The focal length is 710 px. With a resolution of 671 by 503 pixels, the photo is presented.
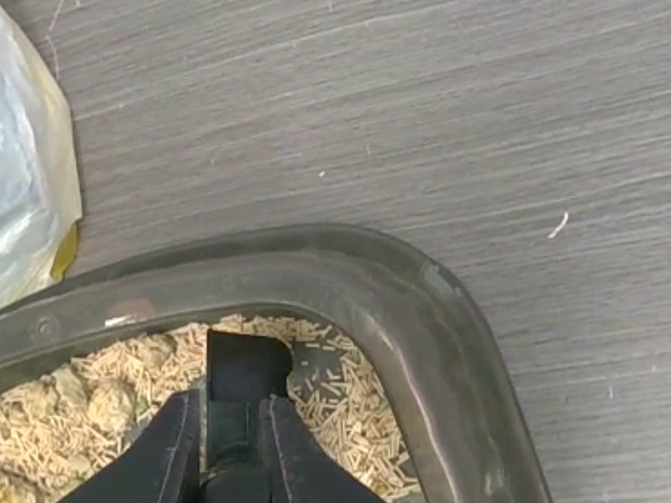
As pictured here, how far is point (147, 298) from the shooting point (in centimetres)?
20.7

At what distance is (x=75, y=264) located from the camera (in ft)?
1.115

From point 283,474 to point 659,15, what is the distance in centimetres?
28.1

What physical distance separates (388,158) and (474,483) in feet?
0.535

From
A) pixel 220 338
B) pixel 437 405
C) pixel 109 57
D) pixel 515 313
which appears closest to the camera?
pixel 437 405

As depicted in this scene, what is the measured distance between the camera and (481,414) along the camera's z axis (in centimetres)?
22.7

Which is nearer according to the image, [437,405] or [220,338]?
[437,405]

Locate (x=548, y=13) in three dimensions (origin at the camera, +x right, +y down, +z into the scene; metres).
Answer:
(0.087, -0.097, 0.320)

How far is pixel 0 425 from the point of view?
1.004ft

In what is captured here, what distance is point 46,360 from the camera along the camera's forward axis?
11.93 inches

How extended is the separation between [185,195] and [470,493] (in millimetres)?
202

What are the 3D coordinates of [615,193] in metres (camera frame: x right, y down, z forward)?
(0.109, -0.022, 0.299)

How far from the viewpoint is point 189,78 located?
1.145ft

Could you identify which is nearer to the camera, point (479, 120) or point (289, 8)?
point (479, 120)

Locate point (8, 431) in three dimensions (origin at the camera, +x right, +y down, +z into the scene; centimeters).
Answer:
(-15.0, 8.2, 30.6)

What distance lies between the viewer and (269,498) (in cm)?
10.0

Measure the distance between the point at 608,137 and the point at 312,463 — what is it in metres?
0.243

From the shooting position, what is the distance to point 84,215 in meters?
0.345

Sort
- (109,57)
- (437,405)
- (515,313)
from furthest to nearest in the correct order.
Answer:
1. (109,57)
2. (515,313)
3. (437,405)

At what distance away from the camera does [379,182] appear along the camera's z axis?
0.319 meters

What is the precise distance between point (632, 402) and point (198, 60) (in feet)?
0.796

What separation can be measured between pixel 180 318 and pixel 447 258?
0.444 ft

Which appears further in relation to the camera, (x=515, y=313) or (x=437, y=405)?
(x=515, y=313)
